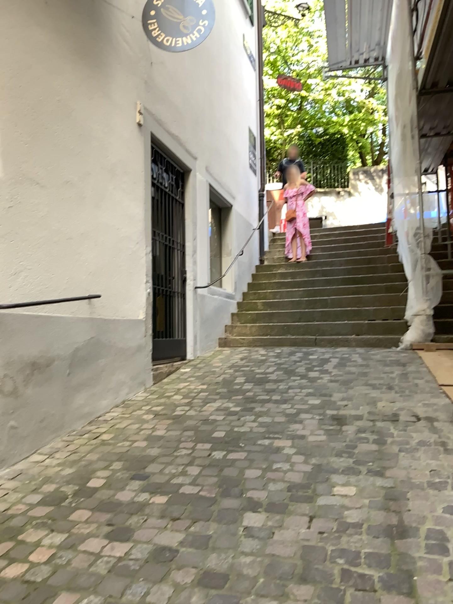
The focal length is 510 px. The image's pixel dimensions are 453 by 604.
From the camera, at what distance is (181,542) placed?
1838 millimetres

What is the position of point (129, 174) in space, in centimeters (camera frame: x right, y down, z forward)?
(-81, -104, 419)

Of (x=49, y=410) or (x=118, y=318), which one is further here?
(x=118, y=318)

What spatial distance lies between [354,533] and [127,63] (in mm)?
3885

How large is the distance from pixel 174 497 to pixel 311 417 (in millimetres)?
1255

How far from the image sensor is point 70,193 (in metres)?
3.35

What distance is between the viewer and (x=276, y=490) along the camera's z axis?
2211 mm

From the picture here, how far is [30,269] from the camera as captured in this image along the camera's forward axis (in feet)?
9.64

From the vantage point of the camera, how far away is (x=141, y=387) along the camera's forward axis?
420 centimetres

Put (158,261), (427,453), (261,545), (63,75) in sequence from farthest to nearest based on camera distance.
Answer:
(158,261) > (63,75) > (427,453) > (261,545)

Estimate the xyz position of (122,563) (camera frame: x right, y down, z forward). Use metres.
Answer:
(-0.36, 0.91, 1.74)

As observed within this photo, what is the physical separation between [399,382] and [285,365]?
1201 millimetres

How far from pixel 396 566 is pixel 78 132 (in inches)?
123

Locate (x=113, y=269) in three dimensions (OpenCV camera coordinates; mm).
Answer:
(-877, -240, 3877)

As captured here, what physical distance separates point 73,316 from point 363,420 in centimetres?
197

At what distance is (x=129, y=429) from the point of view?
10.5ft

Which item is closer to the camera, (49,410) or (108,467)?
(108,467)

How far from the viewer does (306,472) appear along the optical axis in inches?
93.9

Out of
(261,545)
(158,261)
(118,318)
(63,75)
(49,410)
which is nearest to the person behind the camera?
(261,545)

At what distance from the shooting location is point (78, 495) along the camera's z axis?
2291 millimetres

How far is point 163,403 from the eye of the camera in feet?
12.3

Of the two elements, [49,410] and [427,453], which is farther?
[49,410]

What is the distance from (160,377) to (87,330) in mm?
1444
